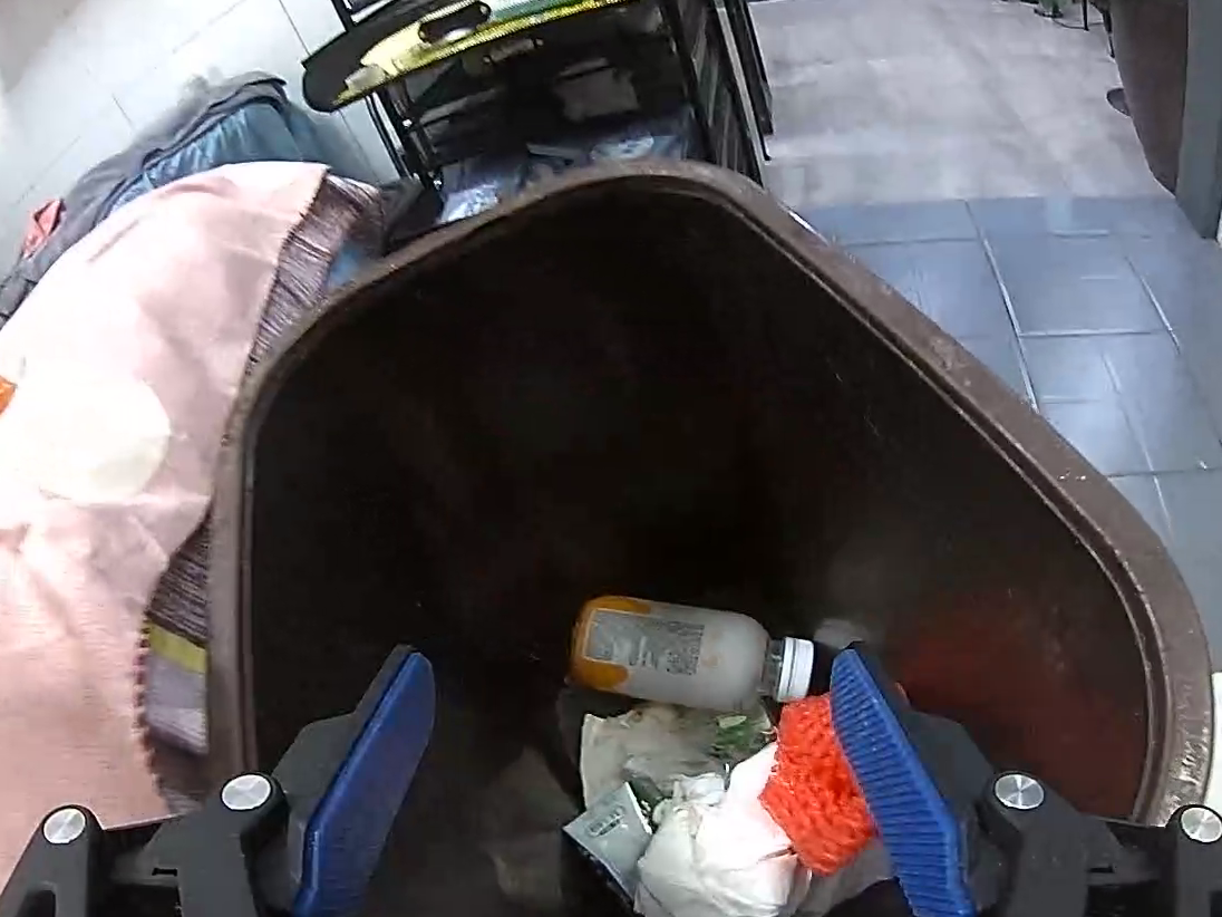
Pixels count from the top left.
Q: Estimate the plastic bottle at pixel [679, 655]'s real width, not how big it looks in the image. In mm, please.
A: 58 millimetres
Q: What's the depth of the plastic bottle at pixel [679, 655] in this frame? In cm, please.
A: Around 38.9 centimetres.
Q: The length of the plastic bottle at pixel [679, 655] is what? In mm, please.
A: It's about 142 millimetres long.
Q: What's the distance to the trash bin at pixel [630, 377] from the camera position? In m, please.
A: Its depth is about 0.315 metres.
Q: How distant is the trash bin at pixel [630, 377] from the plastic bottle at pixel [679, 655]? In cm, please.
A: Roughly 16.8 centimetres in a straight line.
